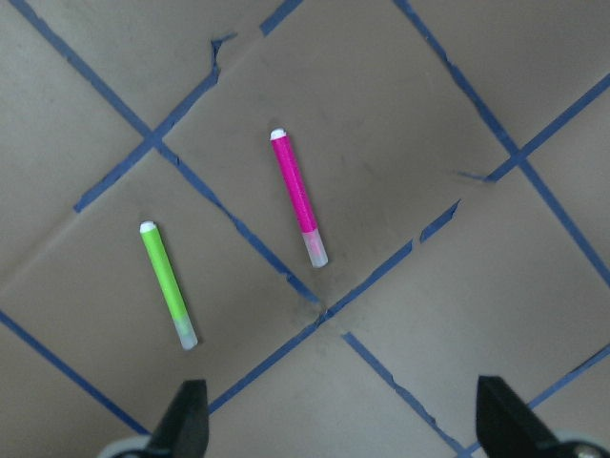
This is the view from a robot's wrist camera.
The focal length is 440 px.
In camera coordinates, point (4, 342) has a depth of 44.1 centimetres.
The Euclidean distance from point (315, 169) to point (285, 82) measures 8.1 centimetres.
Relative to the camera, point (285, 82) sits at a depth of 38.6 centimetres.
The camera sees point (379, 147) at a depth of 40.4 centimetres.
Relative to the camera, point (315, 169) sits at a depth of 40.7 centimetres.
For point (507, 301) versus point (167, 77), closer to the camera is point (167, 77).
